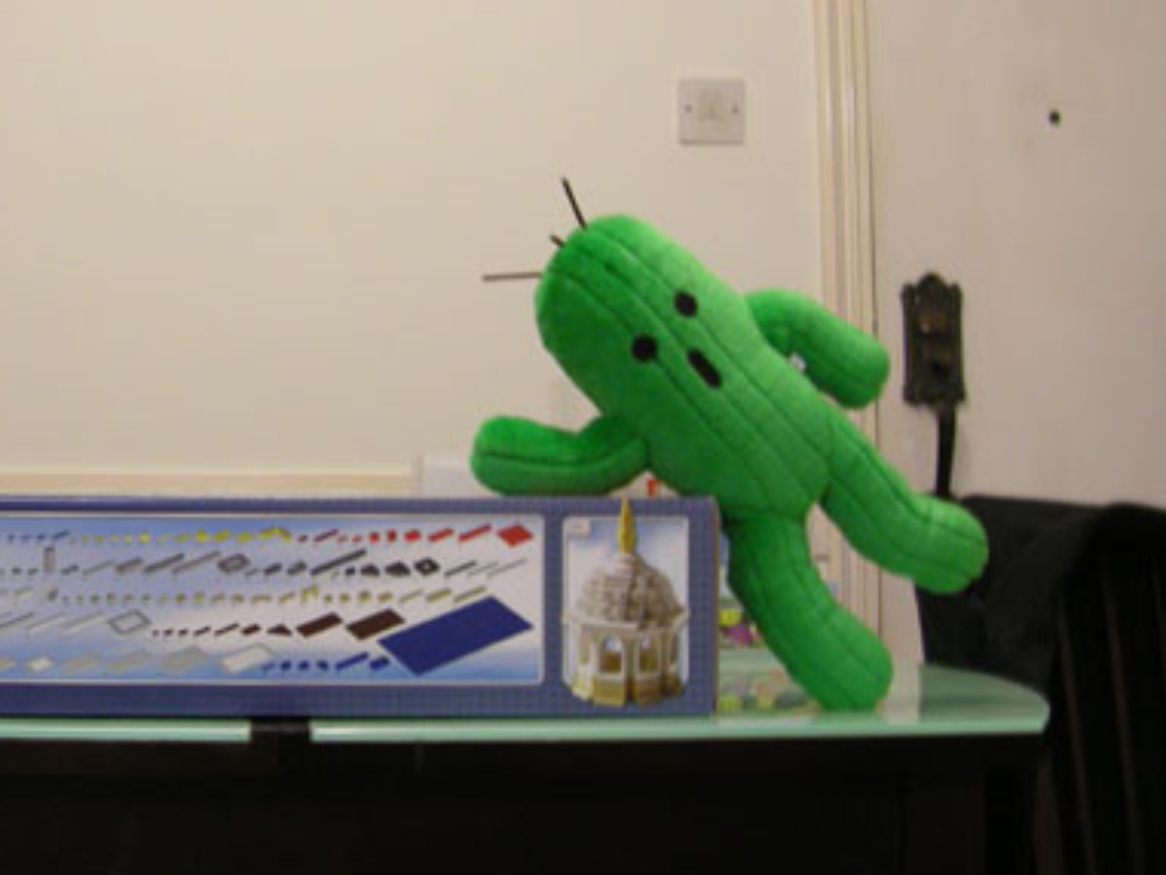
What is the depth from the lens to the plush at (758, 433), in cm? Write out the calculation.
Opposite edges: (535, 285), (981, 576)
True size across the view ≈ 28.1 cm
Apparent size = sqrt((981 - 535)^2 + (576 - 285)^2) = 533 px
Focal length ≈ 2030 px
Depth = focal length * true size / apparent size = 2030 * 28.1 / 533 = 107.0 cm
